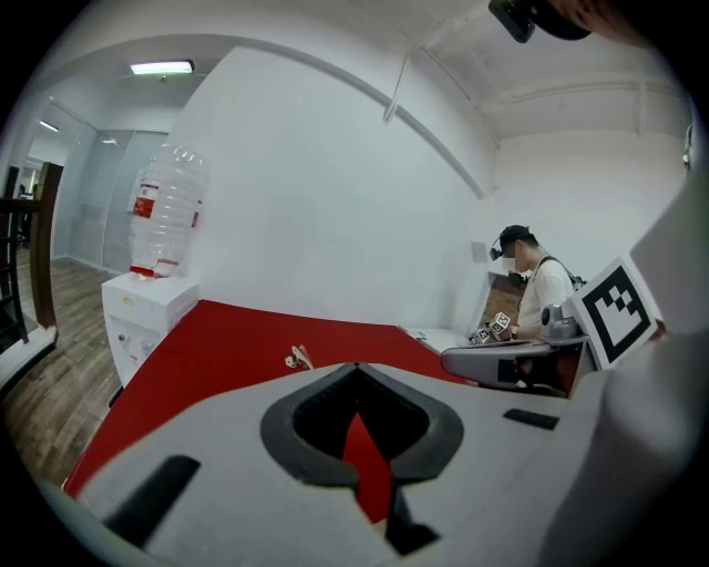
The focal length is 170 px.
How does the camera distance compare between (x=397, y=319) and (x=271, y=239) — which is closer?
(x=271, y=239)

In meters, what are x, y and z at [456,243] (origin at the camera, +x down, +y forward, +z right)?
(-0.366, 1.363, 0.929)

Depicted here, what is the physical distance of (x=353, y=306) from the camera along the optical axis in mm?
996

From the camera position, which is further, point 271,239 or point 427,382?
point 271,239

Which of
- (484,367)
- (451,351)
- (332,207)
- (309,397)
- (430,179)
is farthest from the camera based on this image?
(430,179)

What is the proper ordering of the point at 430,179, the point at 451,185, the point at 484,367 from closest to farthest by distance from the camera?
the point at 484,367
the point at 430,179
the point at 451,185

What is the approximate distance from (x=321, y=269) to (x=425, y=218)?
840 mm

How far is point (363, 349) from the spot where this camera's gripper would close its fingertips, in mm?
657

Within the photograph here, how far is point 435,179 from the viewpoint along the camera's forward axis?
3.578 ft

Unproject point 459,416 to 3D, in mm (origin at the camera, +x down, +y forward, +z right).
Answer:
(47, 44, 37)

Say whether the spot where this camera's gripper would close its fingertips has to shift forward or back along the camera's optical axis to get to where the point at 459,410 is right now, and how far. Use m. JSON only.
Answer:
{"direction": "back", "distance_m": 0.063}

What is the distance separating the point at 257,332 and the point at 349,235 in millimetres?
646

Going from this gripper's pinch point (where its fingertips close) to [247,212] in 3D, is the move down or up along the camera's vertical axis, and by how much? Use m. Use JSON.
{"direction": "up", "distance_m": 0.369}

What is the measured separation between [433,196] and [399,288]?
75.2cm

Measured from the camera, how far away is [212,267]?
2.004ft

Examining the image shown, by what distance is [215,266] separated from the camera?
61.7 centimetres

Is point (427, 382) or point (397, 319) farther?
point (397, 319)

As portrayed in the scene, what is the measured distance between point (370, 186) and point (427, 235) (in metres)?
0.564

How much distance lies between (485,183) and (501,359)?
2.104m

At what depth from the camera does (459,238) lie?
1.366 m

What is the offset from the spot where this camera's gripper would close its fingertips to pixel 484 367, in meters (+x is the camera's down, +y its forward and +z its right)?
(0.021, 0.007, 0.107)

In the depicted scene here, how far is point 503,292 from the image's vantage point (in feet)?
4.733

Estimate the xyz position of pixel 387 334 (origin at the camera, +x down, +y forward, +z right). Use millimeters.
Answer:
(313, 971, 194)

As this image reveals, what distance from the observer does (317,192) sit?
75.3 centimetres

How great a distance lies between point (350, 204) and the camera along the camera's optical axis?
2.775 feet

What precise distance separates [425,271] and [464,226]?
2.252ft

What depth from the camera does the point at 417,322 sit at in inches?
51.66
